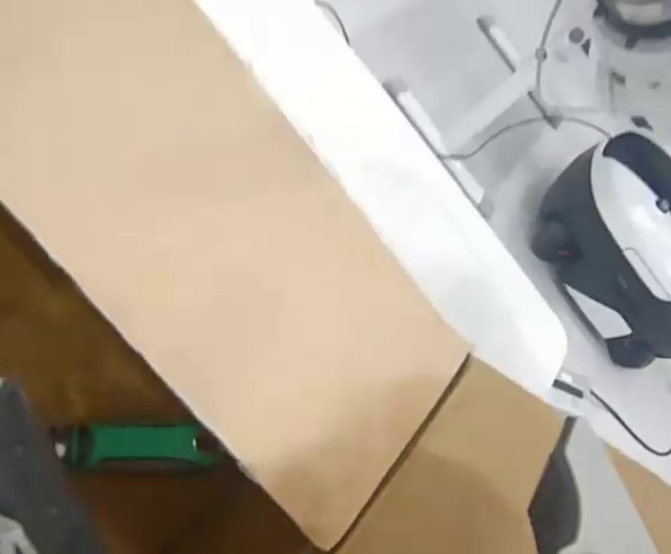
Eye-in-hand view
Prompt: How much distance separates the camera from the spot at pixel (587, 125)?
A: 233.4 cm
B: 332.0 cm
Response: A

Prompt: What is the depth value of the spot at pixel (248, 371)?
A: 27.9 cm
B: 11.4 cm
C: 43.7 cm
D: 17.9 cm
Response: D

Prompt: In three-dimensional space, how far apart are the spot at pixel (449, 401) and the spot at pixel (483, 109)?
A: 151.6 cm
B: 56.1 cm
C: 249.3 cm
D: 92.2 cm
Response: A

